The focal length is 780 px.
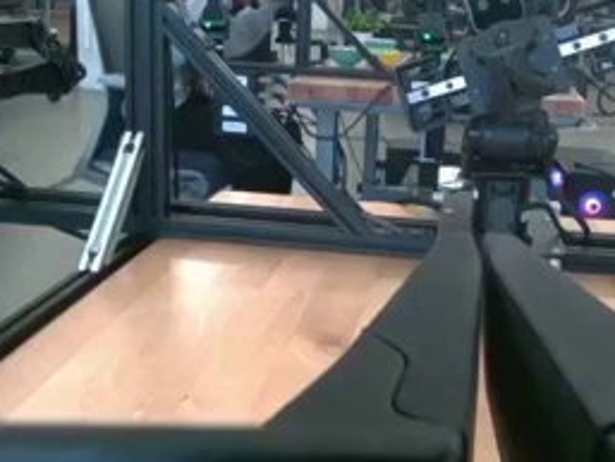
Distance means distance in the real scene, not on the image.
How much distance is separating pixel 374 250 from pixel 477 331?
0.711m

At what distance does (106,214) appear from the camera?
2.442 ft

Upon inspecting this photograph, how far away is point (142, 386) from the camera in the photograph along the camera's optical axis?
0.541m

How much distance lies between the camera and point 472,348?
0.071m

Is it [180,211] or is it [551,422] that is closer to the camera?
[551,422]

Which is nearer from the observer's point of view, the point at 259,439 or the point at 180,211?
the point at 259,439

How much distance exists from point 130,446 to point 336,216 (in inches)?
29.51

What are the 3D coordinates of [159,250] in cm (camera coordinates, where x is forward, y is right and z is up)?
(80.5, -14.6, -1.7)

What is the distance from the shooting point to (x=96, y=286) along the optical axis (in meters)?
0.708

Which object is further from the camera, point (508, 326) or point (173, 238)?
point (173, 238)

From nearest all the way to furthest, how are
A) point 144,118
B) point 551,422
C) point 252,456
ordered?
1. point 252,456
2. point 551,422
3. point 144,118

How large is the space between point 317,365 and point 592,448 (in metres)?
0.513

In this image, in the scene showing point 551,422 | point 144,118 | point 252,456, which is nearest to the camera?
point 252,456

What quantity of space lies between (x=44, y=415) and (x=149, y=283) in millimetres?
218

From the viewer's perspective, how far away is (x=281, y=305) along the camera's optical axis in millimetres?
671

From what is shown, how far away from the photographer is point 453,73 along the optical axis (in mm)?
617

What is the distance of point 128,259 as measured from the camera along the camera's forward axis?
779 millimetres

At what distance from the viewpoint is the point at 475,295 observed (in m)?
0.082

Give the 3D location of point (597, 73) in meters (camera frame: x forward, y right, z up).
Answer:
(0.568, 0.225, 0.122)

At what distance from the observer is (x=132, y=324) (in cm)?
63.2

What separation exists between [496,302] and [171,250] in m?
0.736

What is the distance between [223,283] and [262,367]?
0.162 meters

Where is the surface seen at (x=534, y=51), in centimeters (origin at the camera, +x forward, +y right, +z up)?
(56.0, 17.3, 13.6)
